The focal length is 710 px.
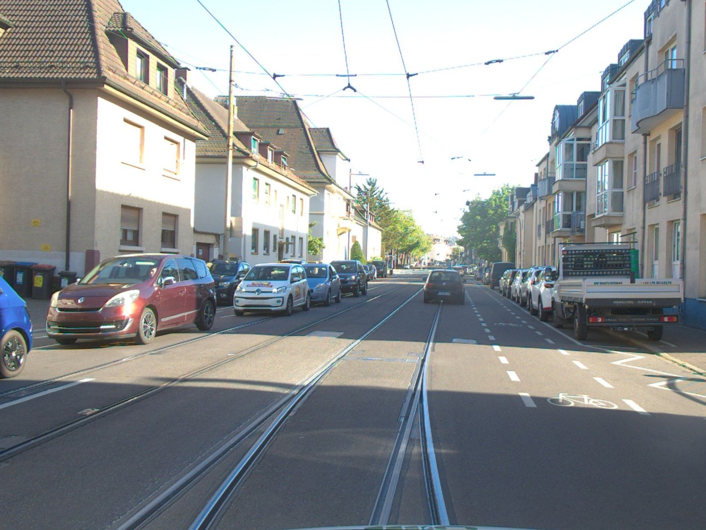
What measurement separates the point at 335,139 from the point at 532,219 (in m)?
21.9

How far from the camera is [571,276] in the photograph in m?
18.8

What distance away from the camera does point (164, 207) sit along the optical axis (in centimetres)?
2918

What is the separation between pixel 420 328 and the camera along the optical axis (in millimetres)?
17340

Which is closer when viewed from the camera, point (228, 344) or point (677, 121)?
point (228, 344)

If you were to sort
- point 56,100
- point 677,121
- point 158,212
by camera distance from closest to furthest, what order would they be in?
1. point 677,121
2. point 56,100
3. point 158,212

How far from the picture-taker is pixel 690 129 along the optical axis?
65.2ft

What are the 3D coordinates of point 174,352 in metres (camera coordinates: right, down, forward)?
(-2.95, 1.38, 11.97)

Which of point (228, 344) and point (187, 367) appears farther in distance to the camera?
point (228, 344)

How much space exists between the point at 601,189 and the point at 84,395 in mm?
25246

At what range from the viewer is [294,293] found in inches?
825

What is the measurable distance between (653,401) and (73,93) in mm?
21107

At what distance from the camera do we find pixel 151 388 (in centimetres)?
864

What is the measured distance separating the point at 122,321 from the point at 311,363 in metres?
3.83

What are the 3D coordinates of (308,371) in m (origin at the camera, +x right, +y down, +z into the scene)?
(-0.63, 1.45, 10.20)

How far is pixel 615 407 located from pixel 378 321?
11.8 meters

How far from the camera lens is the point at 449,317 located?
21545mm

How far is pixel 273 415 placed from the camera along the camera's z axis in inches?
289

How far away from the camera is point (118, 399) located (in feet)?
26.1

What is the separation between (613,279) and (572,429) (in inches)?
354

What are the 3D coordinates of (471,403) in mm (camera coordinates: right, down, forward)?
(1340, 1495, 8000)

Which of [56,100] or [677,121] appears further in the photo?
[56,100]

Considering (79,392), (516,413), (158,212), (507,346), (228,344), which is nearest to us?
(516,413)
